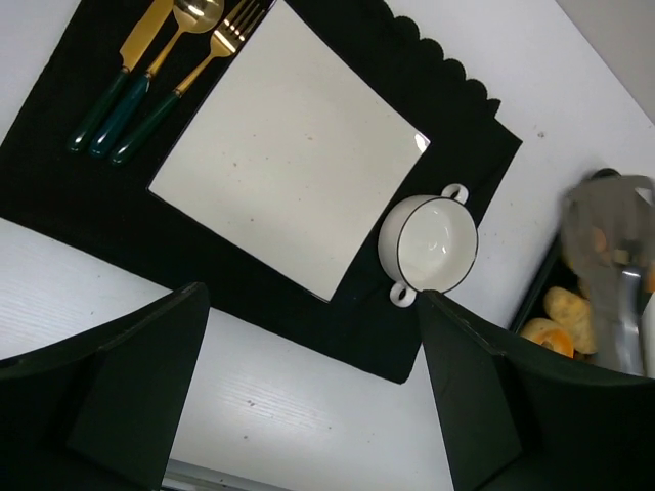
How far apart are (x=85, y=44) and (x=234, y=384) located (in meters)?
0.343

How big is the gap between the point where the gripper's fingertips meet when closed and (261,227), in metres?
0.258

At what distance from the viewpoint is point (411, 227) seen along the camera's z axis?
0.452 metres

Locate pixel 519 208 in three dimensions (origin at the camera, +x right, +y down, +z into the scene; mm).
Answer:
(259, -56, 540)

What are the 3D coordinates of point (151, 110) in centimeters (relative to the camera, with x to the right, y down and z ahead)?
(-15.3, -12.1, 34.9)

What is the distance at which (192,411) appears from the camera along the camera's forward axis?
1.366 feet

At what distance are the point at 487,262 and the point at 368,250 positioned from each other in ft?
0.618

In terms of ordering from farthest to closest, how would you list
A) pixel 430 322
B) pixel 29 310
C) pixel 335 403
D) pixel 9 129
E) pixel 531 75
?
1. pixel 531 75
2. pixel 335 403
3. pixel 29 310
4. pixel 9 129
5. pixel 430 322

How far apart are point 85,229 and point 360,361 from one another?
1.031ft

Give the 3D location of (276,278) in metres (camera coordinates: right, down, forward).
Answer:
(-0.052, 0.030, 0.414)

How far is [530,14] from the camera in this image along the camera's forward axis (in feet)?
1.624

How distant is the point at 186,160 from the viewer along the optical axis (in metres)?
0.359

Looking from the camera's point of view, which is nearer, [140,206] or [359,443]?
[140,206]

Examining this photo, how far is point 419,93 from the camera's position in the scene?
44.3cm

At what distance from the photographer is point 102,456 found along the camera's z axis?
8.0 cm

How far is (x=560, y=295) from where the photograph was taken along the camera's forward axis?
554 millimetres

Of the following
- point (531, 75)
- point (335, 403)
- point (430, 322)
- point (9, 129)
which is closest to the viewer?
point (430, 322)

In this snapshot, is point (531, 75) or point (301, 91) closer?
point (301, 91)

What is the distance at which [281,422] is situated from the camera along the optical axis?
1.500ft

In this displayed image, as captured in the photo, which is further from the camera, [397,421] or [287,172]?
[397,421]

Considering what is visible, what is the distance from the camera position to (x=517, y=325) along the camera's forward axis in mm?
551

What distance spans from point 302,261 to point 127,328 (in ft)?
1.051

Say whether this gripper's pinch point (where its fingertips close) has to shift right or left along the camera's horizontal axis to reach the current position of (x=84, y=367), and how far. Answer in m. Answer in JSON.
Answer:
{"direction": "left", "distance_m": 0.039}

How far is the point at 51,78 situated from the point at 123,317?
0.316 meters

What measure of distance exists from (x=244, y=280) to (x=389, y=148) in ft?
0.680

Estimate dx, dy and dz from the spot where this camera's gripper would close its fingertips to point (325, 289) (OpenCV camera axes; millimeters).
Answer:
(4, 26, 275)

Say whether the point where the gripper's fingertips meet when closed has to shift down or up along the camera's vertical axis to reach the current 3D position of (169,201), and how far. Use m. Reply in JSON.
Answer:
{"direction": "up", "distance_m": 0.060}
